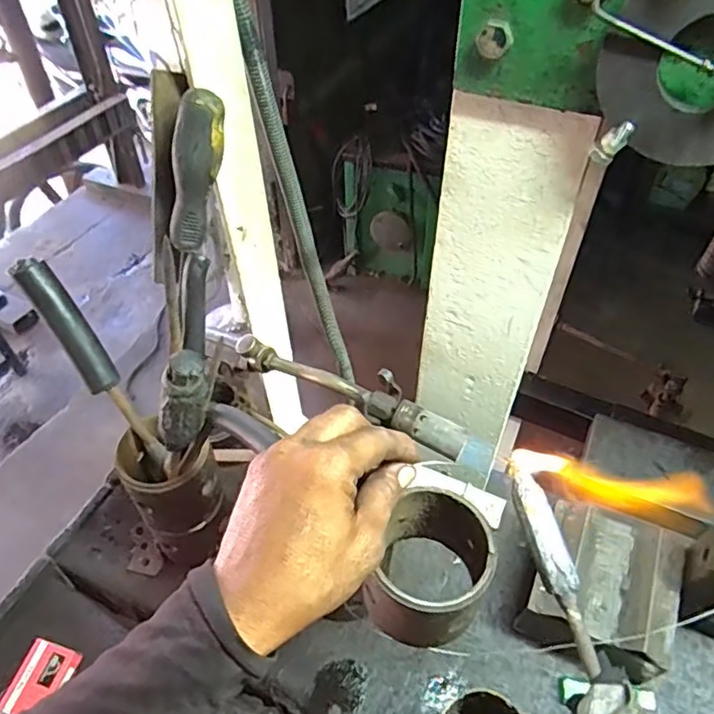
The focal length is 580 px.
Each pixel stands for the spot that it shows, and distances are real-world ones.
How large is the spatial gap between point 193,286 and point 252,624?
251 millimetres

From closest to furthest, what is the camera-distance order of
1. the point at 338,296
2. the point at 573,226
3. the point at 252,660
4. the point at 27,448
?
the point at 252,660, the point at 573,226, the point at 27,448, the point at 338,296

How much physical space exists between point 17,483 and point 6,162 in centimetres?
148.5

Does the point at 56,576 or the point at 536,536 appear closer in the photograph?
the point at 536,536

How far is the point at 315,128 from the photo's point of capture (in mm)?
2080

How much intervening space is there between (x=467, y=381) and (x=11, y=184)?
2.49 metres

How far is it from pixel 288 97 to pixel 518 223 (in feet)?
4.72

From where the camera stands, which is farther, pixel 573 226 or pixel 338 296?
pixel 338 296

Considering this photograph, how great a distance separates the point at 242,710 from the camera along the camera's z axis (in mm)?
535

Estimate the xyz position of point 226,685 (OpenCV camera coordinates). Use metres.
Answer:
(-0.061, 0.154, 0.273)

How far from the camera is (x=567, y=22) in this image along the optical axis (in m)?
0.42

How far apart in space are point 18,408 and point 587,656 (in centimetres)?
241.7

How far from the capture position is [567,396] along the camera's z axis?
1067mm

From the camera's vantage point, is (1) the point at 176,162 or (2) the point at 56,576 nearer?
(1) the point at 176,162

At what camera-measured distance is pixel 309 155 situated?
2123 mm

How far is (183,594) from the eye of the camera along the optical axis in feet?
0.97

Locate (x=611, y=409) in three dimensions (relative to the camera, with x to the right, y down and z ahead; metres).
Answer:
(0.452, 0.094, 1.034)

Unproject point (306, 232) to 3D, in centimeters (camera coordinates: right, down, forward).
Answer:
(-4.2, -10.5, 49.1)

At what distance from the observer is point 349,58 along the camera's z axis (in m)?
2.06

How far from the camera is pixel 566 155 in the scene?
0.50 meters

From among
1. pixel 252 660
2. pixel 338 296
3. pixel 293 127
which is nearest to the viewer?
pixel 252 660

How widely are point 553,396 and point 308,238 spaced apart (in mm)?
730

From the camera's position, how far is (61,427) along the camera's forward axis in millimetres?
1769
